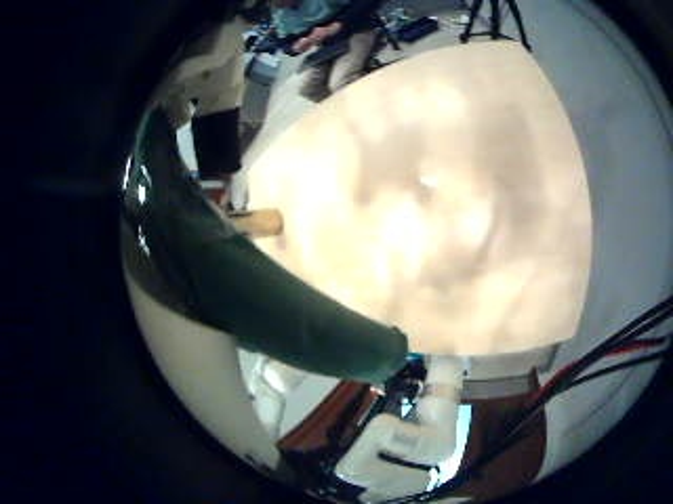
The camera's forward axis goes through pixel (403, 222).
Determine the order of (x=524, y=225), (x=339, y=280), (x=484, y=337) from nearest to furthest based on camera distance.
1. (x=524, y=225)
2. (x=484, y=337)
3. (x=339, y=280)

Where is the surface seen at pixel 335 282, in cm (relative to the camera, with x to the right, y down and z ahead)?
(-19.8, 17.4, 41.3)

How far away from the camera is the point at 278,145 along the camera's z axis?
1.567ft

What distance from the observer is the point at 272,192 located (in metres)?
0.503

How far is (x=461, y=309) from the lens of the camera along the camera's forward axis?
30.0 cm

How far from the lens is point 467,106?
261 millimetres

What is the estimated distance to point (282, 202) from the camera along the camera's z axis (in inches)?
18.77

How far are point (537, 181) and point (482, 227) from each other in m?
0.140

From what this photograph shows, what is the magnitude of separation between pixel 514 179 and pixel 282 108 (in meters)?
2.743

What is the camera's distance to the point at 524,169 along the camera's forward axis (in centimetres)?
24.0

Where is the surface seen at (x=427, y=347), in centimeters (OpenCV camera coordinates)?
(6.1, 32.3, 33.4)

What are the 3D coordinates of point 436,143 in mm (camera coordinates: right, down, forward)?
(64, -156, 292)

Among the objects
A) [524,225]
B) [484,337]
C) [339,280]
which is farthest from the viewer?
[339,280]

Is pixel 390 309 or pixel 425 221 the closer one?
pixel 425 221

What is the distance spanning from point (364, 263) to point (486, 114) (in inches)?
16.74

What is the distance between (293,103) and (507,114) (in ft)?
7.855

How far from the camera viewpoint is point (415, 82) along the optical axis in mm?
291

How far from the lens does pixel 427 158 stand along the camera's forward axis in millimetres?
300

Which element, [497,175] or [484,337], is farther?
[484,337]

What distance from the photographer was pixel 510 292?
0.866ft

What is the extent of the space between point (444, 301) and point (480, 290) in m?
0.079

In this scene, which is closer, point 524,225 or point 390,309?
point 524,225

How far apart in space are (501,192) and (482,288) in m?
0.193
